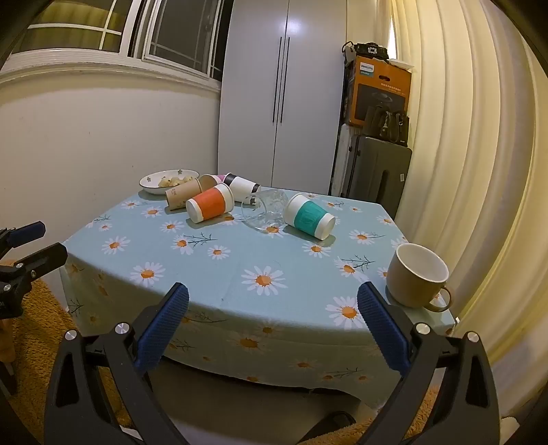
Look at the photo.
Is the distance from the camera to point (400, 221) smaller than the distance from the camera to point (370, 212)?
no
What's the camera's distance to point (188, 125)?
1223 millimetres
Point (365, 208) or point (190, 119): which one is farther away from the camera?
point (190, 119)
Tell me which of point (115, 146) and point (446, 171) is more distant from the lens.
point (446, 171)
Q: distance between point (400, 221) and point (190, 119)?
1580 millimetres
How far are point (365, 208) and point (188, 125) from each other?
1229 millimetres
